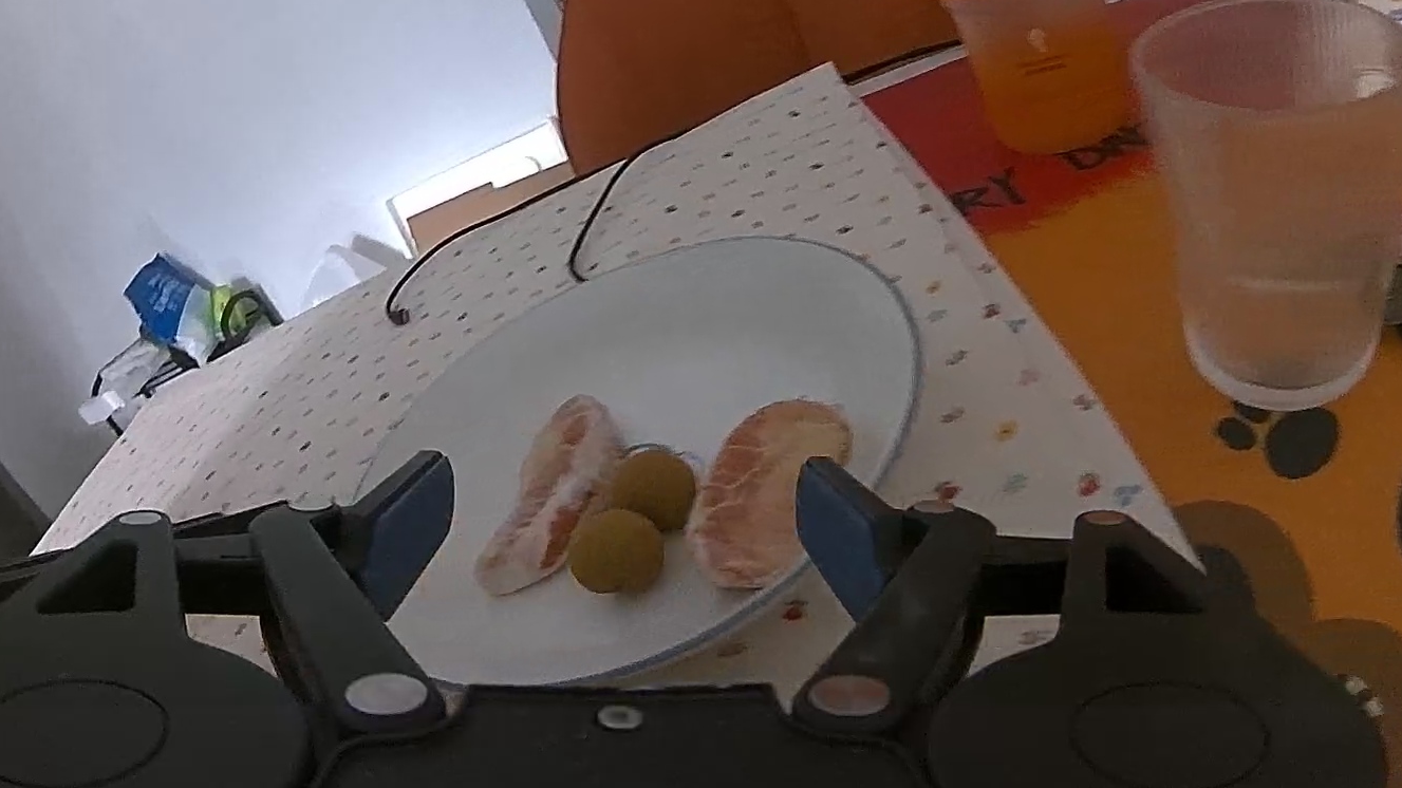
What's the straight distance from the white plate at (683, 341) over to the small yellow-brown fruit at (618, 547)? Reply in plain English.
Best guess: 111 millimeters.
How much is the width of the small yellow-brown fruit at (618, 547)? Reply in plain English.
Approximately 27 millimeters.
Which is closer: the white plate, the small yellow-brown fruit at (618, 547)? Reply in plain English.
The small yellow-brown fruit, it seems.
